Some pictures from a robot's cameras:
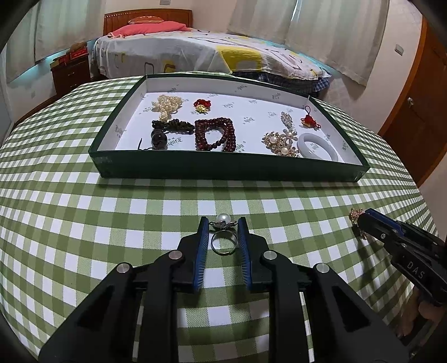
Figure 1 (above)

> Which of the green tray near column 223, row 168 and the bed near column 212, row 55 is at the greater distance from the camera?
For the green tray near column 223, row 168 versus the bed near column 212, row 55, the deeper object is the bed.
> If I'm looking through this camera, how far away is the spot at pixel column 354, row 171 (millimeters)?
Measured from the camera, the spot at pixel column 354, row 171 is 176 mm away.
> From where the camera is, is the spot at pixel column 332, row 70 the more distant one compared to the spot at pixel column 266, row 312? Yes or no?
Yes.
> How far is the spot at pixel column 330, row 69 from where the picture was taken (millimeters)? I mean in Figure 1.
The spot at pixel column 330, row 69 appears at a camera distance of 1129 mm.
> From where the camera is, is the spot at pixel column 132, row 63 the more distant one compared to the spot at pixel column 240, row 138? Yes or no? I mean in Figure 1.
Yes.
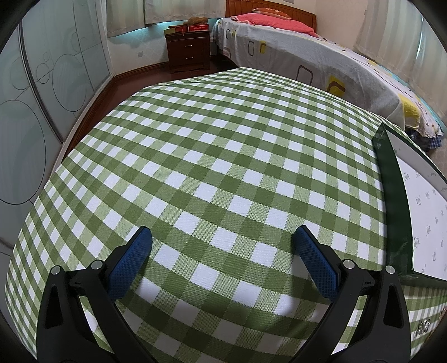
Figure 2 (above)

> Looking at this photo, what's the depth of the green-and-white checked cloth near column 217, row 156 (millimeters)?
The green-and-white checked cloth near column 217, row 156 has a depth from the camera of 155 mm.
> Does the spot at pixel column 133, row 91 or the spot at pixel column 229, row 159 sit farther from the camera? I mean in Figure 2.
Measured from the camera, the farther of the spot at pixel column 133, row 91 and the spot at pixel column 229, row 159 is the spot at pixel column 133, row 91.
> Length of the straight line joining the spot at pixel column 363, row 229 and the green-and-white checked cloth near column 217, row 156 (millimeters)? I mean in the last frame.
The estimated distance from the green-and-white checked cloth near column 217, row 156 to the spot at pixel column 363, row 229 is 150 mm.
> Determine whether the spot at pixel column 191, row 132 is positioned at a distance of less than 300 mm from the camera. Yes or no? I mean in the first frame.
Yes.
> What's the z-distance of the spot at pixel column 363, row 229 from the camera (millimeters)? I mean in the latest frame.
The camera sees the spot at pixel column 363, row 229 at a depth of 110 mm.
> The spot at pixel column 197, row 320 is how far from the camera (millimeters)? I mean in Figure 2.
The camera sees the spot at pixel column 197, row 320 at a depth of 78 mm.
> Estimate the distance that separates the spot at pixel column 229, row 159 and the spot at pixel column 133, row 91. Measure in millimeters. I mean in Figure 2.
The straight-line distance between the spot at pixel column 229, row 159 and the spot at pixel column 133, row 91 is 1702 mm.
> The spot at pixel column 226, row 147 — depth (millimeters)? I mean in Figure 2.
Looking through the camera, the spot at pixel column 226, row 147 is about 162 mm away.
